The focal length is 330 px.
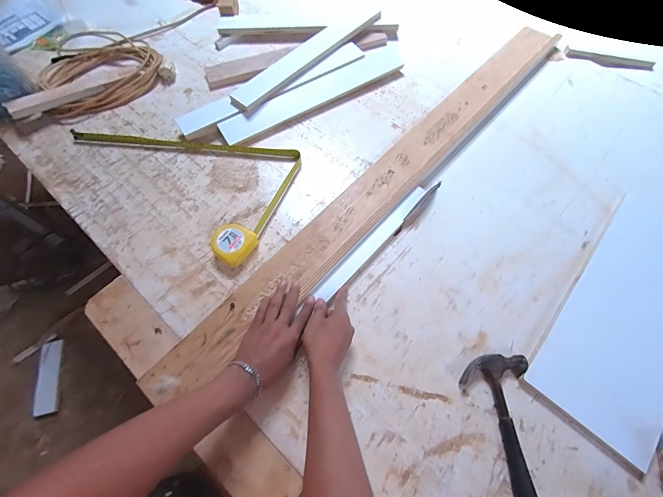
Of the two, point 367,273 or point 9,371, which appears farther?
point 9,371

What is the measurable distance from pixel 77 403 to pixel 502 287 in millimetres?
1451

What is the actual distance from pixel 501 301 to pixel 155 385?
616mm

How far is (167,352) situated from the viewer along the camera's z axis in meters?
0.554

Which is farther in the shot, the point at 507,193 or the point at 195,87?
the point at 195,87

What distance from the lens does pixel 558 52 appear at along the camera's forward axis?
0.890 m

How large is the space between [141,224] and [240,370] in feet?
1.284

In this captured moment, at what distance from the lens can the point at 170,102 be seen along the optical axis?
823 mm

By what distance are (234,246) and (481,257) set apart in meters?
0.475

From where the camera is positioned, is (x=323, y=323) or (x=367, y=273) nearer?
(x=323, y=323)

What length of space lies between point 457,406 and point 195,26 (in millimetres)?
1151

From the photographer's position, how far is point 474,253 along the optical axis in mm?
646

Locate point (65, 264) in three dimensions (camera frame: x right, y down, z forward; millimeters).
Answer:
(-1181, 71, 1454)

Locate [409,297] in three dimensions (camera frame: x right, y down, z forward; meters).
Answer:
(0.145, 0.091, 0.610)

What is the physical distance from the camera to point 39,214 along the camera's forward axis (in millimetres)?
1533

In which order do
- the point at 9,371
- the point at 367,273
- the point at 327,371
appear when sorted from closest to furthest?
the point at 327,371, the point at 367,273, the point at 9,371

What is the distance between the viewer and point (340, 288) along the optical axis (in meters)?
0.597

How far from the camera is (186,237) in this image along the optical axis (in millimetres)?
663

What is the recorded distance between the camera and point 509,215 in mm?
683

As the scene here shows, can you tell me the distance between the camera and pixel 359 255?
627 mm

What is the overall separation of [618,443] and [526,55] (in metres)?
0.871

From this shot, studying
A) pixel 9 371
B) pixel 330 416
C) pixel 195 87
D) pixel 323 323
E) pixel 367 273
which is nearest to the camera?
pixel 330 416

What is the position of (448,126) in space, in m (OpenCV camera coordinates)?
(0.271, -0.284, 0.761)
